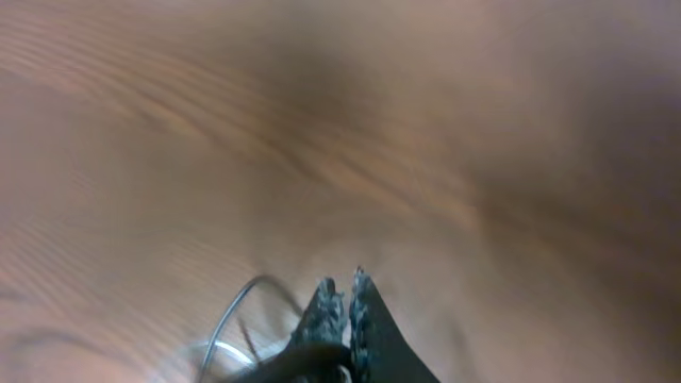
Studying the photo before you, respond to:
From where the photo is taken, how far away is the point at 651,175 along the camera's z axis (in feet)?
0.663

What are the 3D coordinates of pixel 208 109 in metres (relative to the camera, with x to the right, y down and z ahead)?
(-0.108, -0.068, 0.288)

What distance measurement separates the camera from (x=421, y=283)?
8.54 inches

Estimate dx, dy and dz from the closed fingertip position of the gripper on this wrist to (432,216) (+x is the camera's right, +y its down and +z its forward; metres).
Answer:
(0.062, -0.018, 0.131)

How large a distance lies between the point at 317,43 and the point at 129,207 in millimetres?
205

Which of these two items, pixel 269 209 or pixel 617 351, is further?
pixel 269 209

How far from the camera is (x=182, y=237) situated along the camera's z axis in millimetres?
264

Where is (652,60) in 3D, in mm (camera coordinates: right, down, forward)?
(200, -82, 217)

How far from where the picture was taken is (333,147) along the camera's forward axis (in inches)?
9.97

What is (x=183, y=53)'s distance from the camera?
310 mm

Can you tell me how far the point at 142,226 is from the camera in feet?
0.903

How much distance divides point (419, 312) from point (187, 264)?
0.558ft

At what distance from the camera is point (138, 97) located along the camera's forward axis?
0.309 meters

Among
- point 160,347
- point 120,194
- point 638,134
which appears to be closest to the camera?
point 638,134

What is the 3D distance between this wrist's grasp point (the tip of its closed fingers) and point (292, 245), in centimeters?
15.1

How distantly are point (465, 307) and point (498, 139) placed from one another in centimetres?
11.0

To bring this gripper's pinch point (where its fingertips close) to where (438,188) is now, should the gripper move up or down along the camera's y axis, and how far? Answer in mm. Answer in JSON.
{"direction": "up", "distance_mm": 36}

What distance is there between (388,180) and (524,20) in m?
0.150

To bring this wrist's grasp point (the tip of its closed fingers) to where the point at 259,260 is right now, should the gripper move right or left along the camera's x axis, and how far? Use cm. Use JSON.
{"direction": "left", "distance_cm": 5.6}

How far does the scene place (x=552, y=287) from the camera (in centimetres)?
20.0

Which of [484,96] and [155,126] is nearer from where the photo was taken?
[484,96]

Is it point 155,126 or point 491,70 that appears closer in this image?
point 491,70

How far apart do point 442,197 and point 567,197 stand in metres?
0.074

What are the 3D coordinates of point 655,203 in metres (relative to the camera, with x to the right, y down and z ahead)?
(0.184, 0.008, 0.198)

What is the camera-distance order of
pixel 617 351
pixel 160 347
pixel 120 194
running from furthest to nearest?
1. pixel 120 194
2. pixel 160 347
3. pixel 617 351

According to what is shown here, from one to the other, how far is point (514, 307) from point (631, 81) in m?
0.162

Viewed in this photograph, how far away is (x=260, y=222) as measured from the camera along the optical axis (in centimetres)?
25.2
